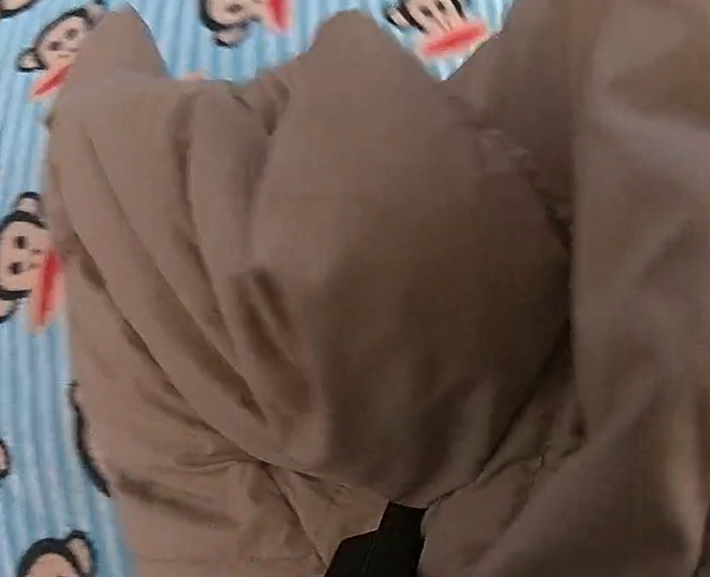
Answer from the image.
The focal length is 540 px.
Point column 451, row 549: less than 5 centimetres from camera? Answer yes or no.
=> no
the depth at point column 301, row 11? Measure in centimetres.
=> 36.0 centimetres
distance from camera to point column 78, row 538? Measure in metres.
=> 0.254 metres
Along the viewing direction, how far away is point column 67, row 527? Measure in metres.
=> 0.256 metres
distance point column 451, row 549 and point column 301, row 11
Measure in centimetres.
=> 37.8 centimetres
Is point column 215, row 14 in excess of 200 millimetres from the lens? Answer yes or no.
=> yes
